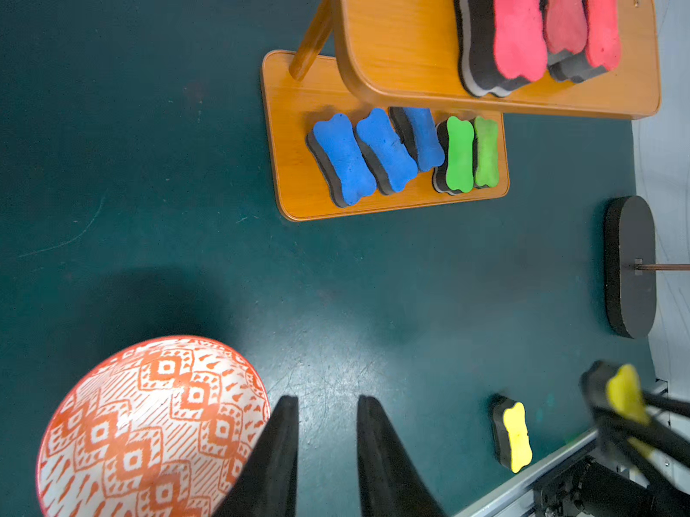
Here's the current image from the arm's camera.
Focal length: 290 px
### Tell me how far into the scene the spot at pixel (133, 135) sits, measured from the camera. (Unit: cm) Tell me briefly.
Around 19.5 cm.

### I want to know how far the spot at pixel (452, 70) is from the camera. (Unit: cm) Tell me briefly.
14.2 cm.

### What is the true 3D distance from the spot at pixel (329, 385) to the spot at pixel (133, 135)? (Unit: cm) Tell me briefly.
~24.4 cm

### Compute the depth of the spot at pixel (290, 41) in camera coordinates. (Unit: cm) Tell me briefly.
About 24.7 cm from the camera.

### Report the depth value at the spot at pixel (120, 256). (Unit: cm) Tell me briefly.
Roughly 19.3 cm.

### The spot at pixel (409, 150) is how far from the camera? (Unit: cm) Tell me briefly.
The spot at pixel (409, 150) sits about 27.6 cm away.

